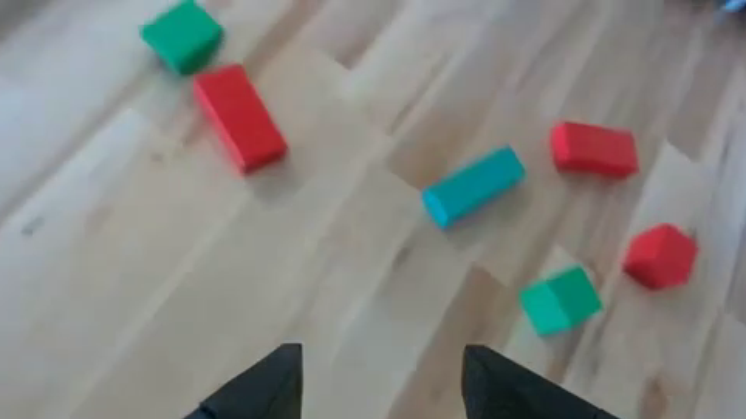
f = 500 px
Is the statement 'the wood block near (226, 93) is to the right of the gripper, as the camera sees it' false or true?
False

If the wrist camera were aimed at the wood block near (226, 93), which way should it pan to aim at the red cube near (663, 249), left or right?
Right

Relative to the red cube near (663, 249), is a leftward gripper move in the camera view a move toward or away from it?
Away from

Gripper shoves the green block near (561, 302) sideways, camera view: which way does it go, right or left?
Right

